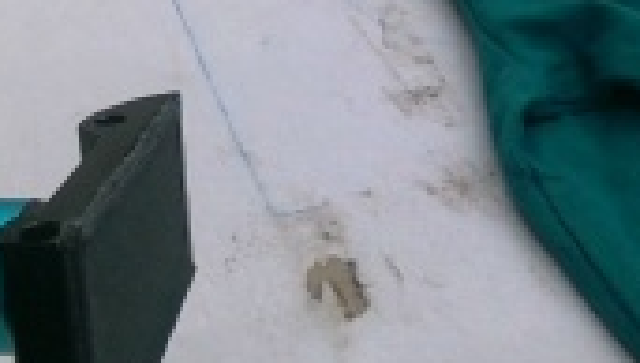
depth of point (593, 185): 18.8 centimeters
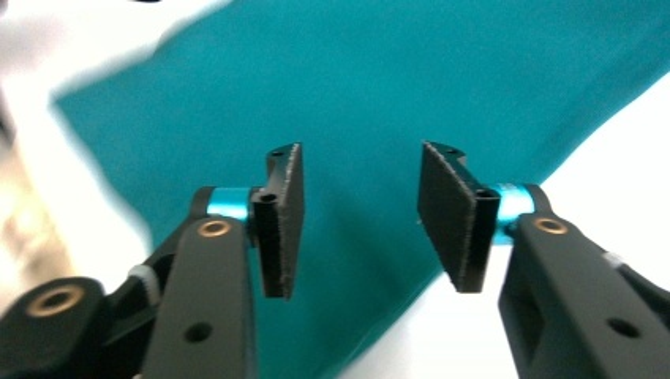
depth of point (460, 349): 13.1 centimeters
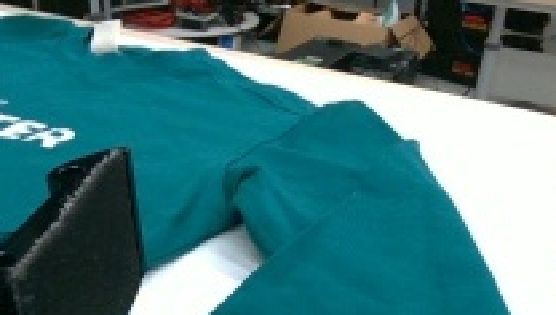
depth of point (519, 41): 229.0 centimeters
